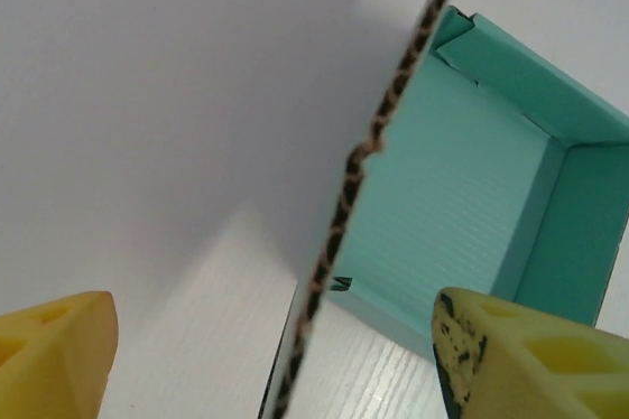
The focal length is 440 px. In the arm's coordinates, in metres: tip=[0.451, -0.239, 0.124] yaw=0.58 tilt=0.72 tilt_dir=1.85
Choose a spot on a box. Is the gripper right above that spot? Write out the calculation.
Box: pixel (495, 192)
Spot straight below the gripper: (216, 280)
Offset right in the image ≈ 0.151 m
Offset up in the image ≈ 0.044 m
Image right, in the arm's axes = (cos(yaw), sin(yaw)) = (cos(0.58), sin(0.58)) = (0.836, 0.548)
Image up, in the arm's axes = (-sin(yaw), cos(yaw)) = (-0.548, 0.836)
Move = offset right × image right + offset up × image up = 0.151 × (0.836, 0.548) + 0.044 × (-0.548, 0.836) = (0.102, 0.120) m
Goal = tip + move = (0.451, -0.239) + (0.102, 0.120) = (0.553, -0.119) m
Length of the move = √(0.102² + 0.120²) = 0.157 m
Lined up (within 0.02 m)? 0.157 ≥ 0.02, so no
